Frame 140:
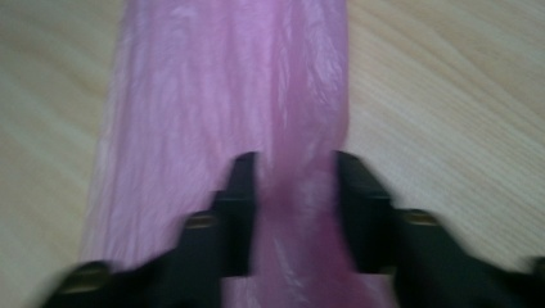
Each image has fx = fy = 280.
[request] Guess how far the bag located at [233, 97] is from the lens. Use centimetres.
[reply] roughly 12.5 centimeters
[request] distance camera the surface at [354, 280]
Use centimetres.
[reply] roughly 8.3 centimeters
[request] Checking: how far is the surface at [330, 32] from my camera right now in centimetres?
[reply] roughly 13.5 centimeters
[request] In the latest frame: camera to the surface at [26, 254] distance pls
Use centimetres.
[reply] roughly 10.4 centimeters
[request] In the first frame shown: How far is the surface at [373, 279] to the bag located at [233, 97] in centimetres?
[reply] roughly 9.0 centimeters
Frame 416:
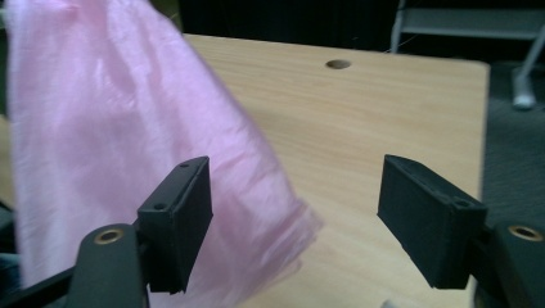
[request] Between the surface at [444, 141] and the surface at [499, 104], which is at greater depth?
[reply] the surface at [499, 104]
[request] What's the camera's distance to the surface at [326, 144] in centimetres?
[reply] roughly 35.9 centimeters
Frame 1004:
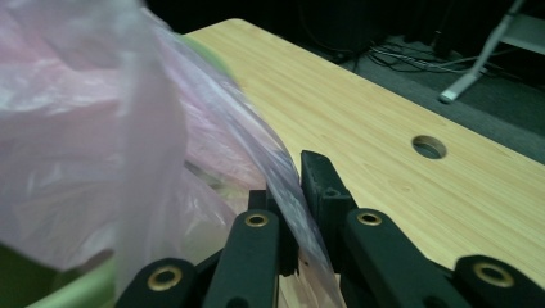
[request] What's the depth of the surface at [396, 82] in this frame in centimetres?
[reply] roughly 166.7 centimeters
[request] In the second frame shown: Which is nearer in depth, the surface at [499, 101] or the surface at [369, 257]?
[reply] the surface at [369, 257]
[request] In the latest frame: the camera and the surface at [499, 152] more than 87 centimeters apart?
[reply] no
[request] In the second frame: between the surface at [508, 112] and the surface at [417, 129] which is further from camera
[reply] the surface at [508, 112]
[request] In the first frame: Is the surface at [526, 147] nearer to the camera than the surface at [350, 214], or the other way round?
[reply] the surface at [350, 214]
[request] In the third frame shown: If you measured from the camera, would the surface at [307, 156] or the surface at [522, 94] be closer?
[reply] the surface at [307, 156]
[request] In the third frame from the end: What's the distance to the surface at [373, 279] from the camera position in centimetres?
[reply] roughly 8.3 centimeters
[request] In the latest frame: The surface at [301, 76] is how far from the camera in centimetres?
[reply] roughly 52.4 centimeters
